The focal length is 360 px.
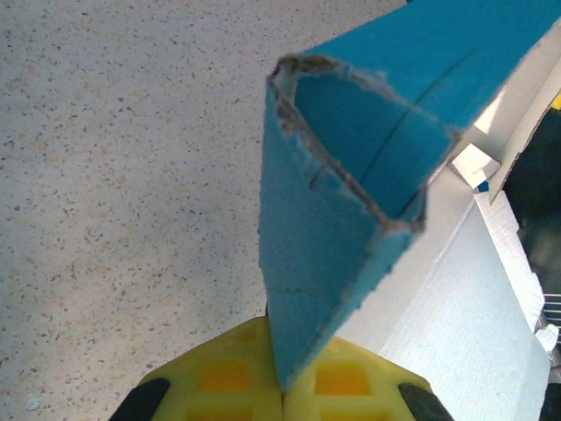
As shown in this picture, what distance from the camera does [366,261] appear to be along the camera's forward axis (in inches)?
1.66

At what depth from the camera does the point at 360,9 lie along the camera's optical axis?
49.4cm

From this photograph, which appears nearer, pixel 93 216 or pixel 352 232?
pixel 352 232

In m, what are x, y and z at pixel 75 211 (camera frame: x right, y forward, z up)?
(-0.146, 0.253, -0.001)

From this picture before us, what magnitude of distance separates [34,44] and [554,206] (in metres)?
0.749

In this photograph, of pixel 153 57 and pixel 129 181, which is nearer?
pixel 129 181

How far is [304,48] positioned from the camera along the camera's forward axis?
1.362 ft

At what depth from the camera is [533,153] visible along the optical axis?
601 mm

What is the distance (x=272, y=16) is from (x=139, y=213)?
264mm

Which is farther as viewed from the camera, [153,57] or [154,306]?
[153,57]

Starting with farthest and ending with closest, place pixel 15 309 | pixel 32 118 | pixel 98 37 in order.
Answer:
1. pixel 98 37
2. pixel 32 118
3. pixel 15 309

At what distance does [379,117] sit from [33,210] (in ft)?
0.854

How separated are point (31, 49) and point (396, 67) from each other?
0.291 metres

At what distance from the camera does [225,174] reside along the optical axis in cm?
32.9

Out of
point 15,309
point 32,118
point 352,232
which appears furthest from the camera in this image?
point 32,118

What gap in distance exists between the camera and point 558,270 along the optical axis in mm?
652

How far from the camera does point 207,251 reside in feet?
1.010

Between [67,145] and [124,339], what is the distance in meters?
0.147

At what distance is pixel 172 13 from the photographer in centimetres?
32.0

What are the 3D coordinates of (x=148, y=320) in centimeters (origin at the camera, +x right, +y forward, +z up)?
(-10.0, 27.1, -8.3)

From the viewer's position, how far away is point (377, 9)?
518 millimetres

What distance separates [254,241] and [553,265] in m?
0.617

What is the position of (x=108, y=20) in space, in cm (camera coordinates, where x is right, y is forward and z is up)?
(-13.9, 28.5, 15.3)
